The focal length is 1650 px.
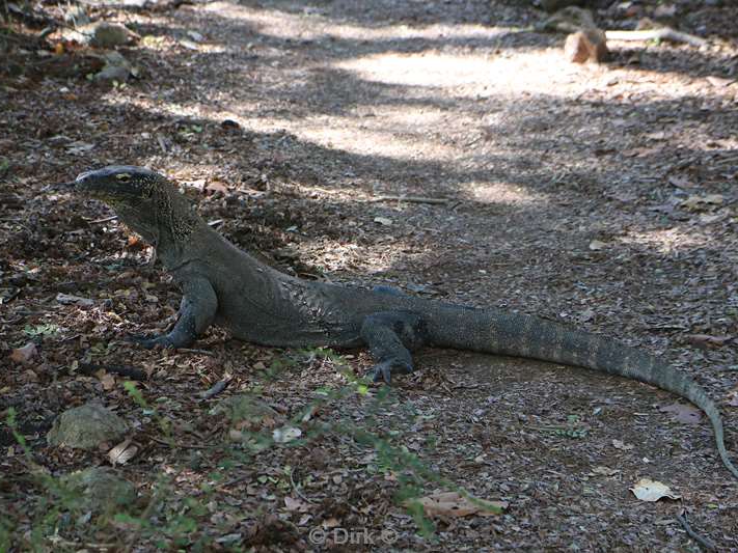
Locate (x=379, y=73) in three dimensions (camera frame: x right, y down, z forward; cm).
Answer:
(14, -276, 2239)

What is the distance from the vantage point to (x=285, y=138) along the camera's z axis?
57.2 feet

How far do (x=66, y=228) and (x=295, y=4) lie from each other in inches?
728

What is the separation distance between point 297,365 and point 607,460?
2315 millimetres

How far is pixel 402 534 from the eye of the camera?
6.15m

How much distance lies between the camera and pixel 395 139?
17987mm

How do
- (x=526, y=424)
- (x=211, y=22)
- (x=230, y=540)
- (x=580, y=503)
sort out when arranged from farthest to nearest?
(x=211, y=22)
(x=526, y=424)
(x=580, y=503)
(x=230, y=540)

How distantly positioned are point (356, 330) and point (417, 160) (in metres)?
7.02

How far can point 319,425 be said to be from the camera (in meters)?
7.52

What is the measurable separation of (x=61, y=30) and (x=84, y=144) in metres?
5.98

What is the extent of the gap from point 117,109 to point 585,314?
779cm

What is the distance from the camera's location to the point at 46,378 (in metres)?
8.15

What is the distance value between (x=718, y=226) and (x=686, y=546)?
6633 mm

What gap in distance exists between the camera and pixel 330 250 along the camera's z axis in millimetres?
12569

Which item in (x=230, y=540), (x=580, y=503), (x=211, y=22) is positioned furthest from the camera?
(x=211, y=22)

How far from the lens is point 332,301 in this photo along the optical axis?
10155mm

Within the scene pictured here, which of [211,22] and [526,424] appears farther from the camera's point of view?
[211,22]

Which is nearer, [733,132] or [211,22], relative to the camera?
[733,132]

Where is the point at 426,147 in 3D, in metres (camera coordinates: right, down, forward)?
(0.61, -1.37, 17.58)

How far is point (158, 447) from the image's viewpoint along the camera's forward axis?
7.06 metres

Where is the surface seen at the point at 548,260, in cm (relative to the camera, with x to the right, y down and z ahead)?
(138, -12, 1264)

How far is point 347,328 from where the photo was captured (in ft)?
33.2

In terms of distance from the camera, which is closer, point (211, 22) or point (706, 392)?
point (706, 392)
